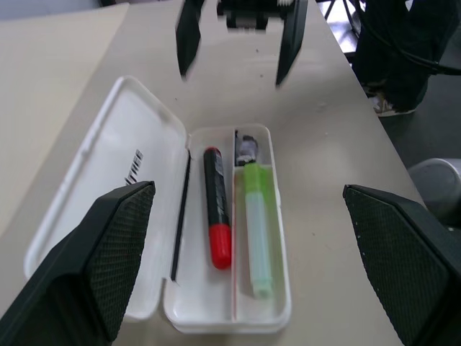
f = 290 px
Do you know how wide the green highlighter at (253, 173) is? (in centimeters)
Probably around 1.6 centimeters.
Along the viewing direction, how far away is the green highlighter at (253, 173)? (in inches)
10.4 inches, roughly.
